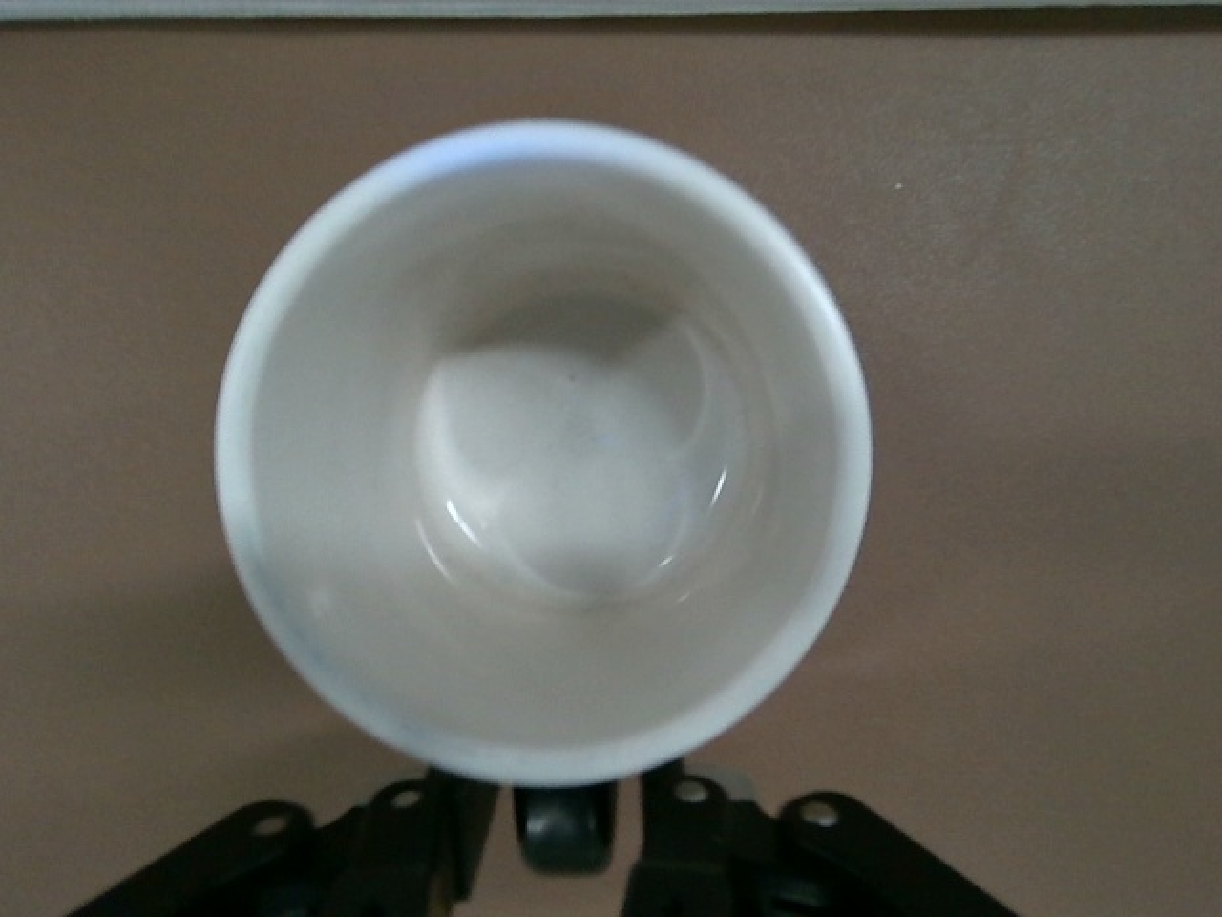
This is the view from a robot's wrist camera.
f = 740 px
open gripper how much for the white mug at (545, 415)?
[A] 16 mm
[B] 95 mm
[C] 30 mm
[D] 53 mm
B
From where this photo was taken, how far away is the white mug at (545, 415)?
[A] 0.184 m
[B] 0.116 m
A
